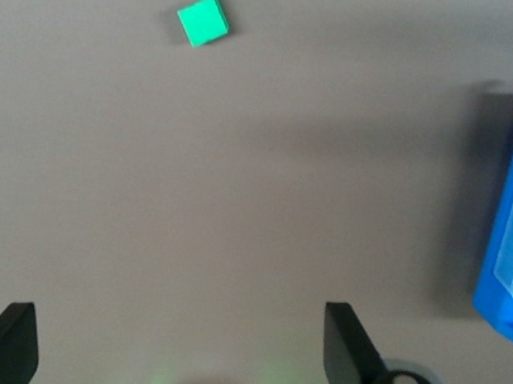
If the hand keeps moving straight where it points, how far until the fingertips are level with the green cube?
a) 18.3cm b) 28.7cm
b)
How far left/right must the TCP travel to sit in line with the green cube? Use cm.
right 0.3cm
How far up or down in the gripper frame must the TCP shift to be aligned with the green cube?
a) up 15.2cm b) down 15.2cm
a)
